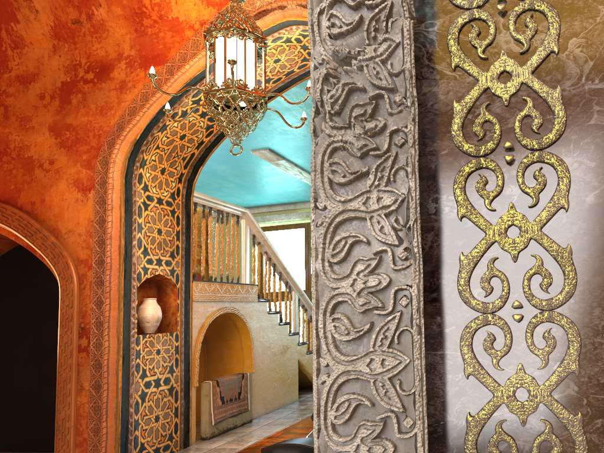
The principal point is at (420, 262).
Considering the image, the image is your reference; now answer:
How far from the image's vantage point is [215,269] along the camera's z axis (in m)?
6.81

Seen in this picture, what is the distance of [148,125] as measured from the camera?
5.23m

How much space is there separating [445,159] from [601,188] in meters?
0.34

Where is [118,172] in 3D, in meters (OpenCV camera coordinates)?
(-3.12, -0.92, 5.13)

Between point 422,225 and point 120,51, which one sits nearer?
point 422,225

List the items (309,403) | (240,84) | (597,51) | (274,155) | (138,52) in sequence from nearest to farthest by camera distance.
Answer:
1. (597,51)
2. (240,84)
3. (138,52)
4. (309,403)
5. (274,155)

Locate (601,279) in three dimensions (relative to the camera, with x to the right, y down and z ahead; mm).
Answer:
(368, 35, 1037)

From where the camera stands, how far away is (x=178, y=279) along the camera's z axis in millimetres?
5916

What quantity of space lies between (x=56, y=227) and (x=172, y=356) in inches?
71.6

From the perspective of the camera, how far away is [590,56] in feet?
3.54

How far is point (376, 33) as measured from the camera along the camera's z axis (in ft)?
3.60

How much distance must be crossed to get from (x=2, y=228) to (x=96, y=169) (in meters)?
1.31

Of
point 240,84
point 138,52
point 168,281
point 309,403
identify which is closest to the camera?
point 240,84

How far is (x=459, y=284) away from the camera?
3.58ft

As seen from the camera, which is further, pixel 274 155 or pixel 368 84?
pixel 274 155

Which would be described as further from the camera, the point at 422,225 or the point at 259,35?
the point at 259,35

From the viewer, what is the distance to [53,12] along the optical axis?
5.23 metres

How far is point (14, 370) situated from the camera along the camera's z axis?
620cm

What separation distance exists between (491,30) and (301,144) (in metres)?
8.10

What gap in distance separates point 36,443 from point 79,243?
2.74 meters

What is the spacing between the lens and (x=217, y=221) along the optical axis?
273 inches

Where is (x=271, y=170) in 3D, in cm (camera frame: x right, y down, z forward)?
(-310, -187, 1016)

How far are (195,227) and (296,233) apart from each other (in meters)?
6.88
